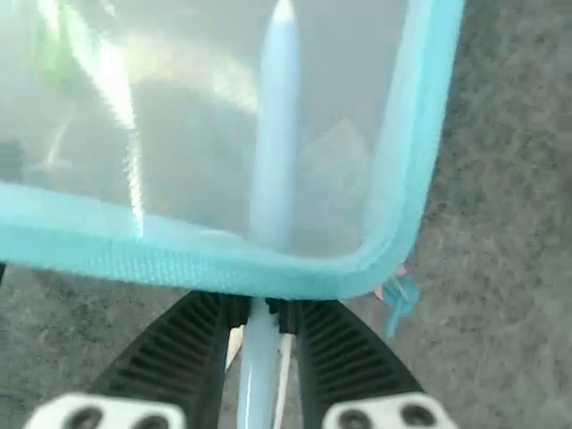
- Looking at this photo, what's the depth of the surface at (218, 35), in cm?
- 16.7 cm
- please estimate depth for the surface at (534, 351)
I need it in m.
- 0.223 m
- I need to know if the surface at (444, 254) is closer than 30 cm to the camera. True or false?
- true
